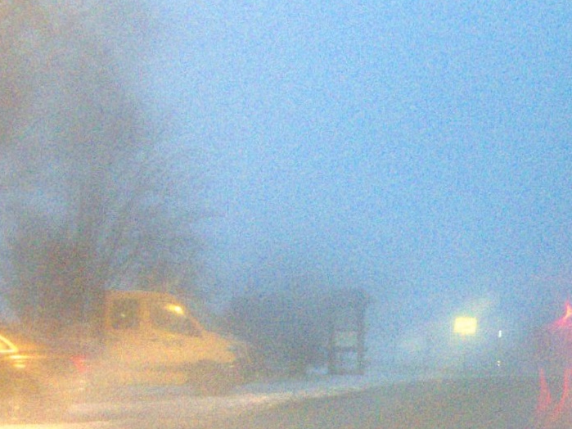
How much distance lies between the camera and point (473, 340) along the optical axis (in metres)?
62.7

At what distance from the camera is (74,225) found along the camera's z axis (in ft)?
112

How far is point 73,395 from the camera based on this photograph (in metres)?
20.1

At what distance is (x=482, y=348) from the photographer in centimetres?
6259

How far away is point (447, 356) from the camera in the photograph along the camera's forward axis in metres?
62.8

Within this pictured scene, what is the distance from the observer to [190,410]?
73.5ft

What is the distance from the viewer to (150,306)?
98.9 ft

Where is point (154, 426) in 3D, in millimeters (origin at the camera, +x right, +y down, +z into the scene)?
(-1831, 2830, 18713)

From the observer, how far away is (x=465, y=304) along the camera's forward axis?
2478 inches

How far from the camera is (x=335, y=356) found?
4525 cm
